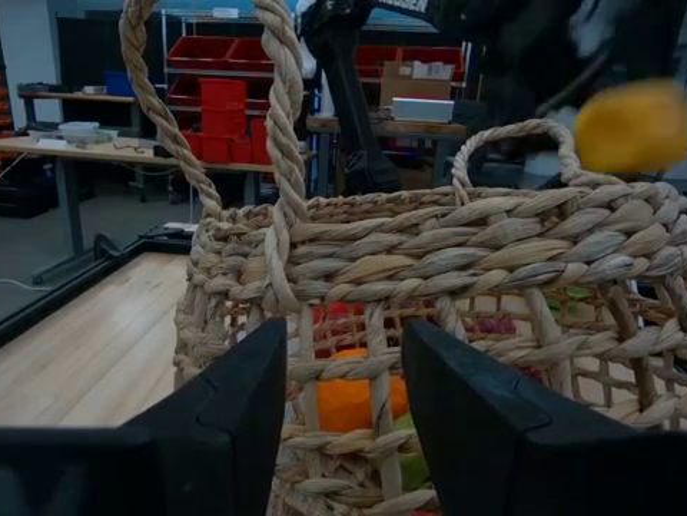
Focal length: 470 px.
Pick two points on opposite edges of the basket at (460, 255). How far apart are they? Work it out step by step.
Physical span ≈ 18.9 cm
Opposite edges: (188, 270), (675, 191)
Apparent span = √((675 − 188)² + (270 − 191)²) = 493 px
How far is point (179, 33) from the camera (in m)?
3.55
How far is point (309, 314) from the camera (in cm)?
15.7
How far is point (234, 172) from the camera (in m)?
2.08
